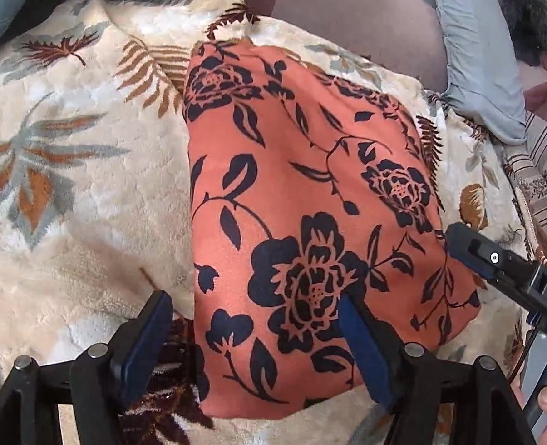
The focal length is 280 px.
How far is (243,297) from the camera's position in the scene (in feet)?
0.375

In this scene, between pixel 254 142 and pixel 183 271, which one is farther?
pixel 183 271

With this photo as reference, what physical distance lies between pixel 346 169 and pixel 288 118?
0.056 metres

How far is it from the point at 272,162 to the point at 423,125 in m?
0.418

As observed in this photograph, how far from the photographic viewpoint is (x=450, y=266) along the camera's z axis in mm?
190

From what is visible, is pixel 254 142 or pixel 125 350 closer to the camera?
pixel 125 350

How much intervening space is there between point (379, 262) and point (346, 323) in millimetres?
75

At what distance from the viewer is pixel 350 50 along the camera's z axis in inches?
19.32

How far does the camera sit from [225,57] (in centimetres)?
19.2

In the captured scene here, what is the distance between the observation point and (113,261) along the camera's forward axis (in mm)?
141

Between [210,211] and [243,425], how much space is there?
0.123 m

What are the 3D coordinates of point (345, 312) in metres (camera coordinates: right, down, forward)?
(0.030, 0.036, 0.107)

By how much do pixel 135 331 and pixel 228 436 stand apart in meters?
0.099

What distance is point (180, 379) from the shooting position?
0.123 metres

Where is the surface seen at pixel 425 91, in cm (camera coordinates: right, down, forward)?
(34.9, -29.2, 51.3)

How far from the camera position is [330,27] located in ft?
1.501

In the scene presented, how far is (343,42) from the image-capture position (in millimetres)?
481

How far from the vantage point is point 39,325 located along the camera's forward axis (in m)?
0.102

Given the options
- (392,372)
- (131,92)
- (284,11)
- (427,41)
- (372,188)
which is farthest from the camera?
(427,41)

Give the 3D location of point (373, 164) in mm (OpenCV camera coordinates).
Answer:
(82, -47, 213)

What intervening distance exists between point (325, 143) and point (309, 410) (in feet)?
0.615

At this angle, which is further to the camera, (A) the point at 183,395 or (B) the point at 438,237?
(B) the point at 438,237

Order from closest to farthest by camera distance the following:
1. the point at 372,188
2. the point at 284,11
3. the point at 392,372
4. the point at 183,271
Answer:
the point at 392,372 → the point at 183,271 → the point at 372,188 → the point at 284,11
